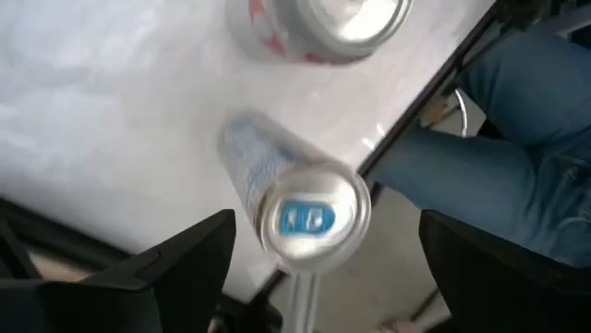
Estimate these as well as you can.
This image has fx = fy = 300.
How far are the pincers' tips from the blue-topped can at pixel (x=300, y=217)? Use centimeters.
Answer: 1.8cm
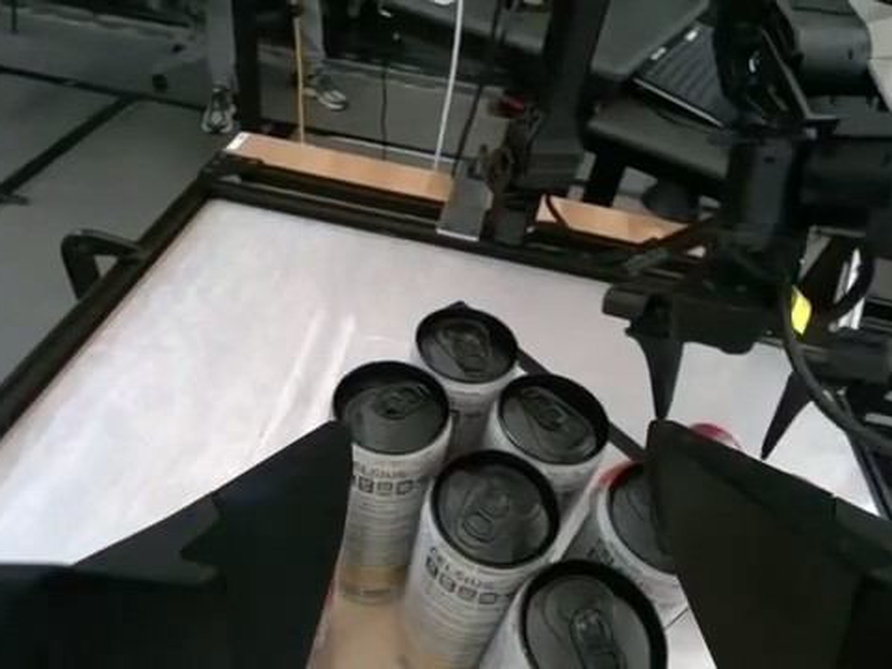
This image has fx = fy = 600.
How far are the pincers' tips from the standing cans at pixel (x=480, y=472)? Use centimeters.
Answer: 14.8cm
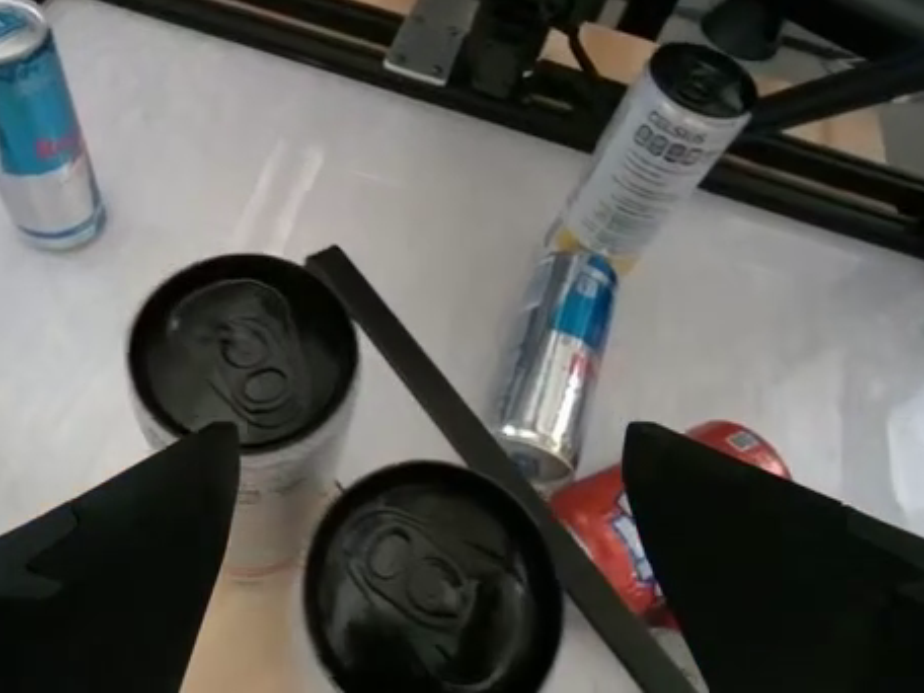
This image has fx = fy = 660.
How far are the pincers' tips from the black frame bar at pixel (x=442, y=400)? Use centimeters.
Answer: 7.2cm
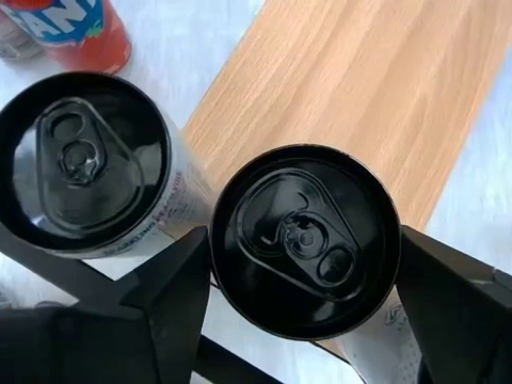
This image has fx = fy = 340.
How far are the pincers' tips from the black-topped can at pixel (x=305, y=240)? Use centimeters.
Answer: 1.5cm
